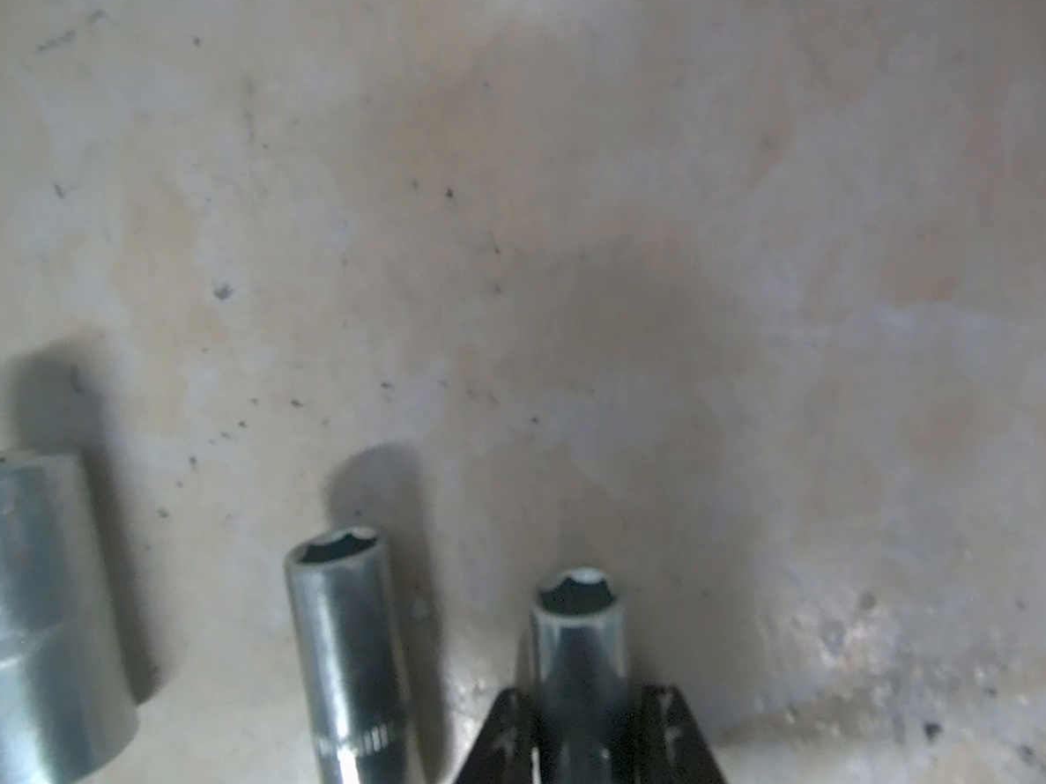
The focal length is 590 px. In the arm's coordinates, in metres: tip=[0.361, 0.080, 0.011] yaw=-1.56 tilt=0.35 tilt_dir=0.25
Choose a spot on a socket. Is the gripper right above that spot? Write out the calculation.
Socket: at (581, 646)
Spot straight below the gripper: (569, 722)
Gap right in the image: about 0.002 m
Gap up in the image: about 0.018 m
Image right, in the arm's axes = (cos(yaw), sin(yaw)) = (cos(-1.56), sin(-1.56)) = (0.011, -1.000)
Image up, in the arm's axes = (-sin(yaw), cos(yaw)) = (1.000, 0.011)
Move = gap right * image right + gap up * image up = 0.002 * (0.011, -1.000) + 0.018 * (1.000, 0.011) = (0.018, -0.002) m
New position = tip + move = (0.361, 0.080) + (0.018, -0.002) = (0.379, 0.078) m
Distance to move = sqrt(0.018^2 + (-0.002)^2) = 0.018 m
Lined up (within 0.02 m)? 0.018 < 0.02, so yes
